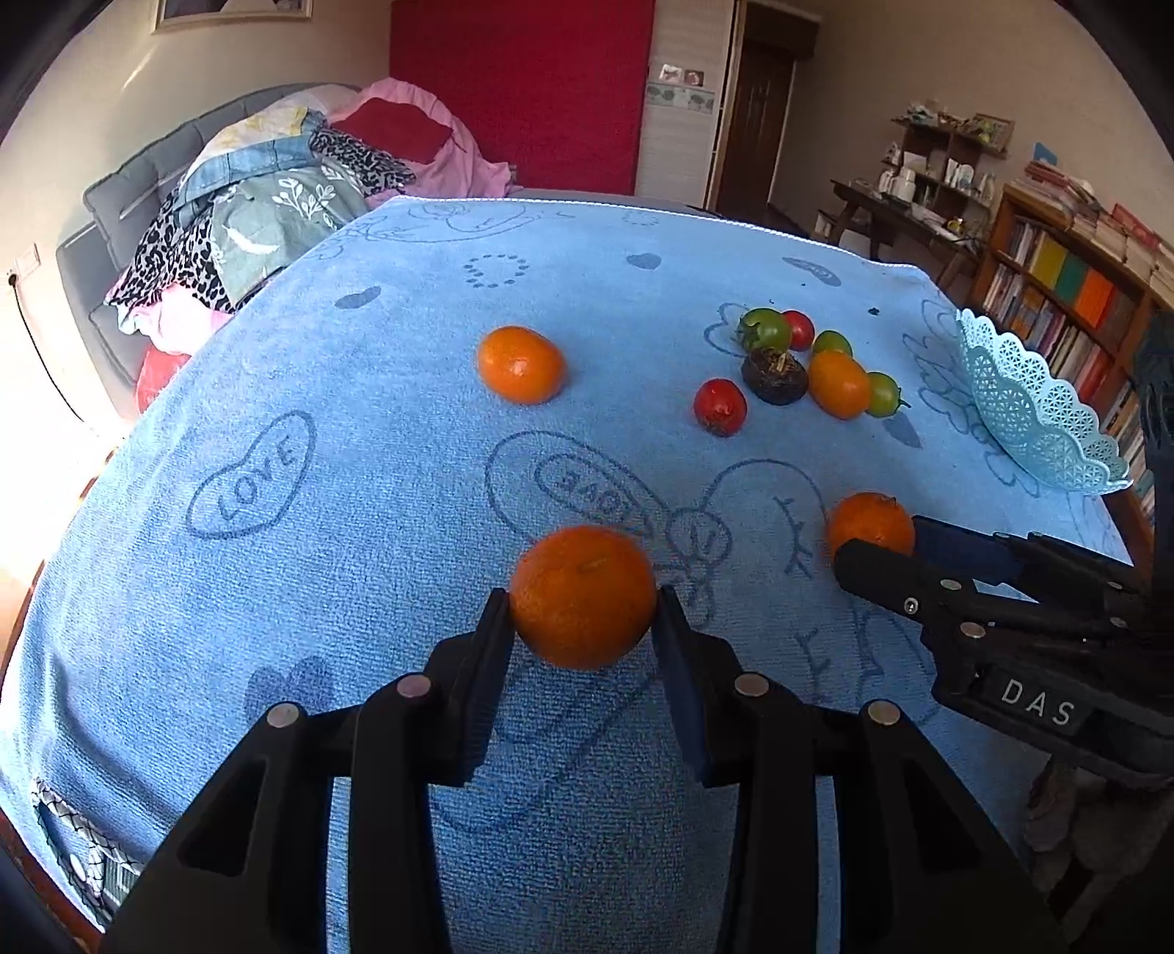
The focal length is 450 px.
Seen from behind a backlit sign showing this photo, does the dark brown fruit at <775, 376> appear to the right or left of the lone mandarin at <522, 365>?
Left.
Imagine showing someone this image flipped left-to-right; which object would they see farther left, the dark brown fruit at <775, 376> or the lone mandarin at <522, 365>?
The dark brown fruit.
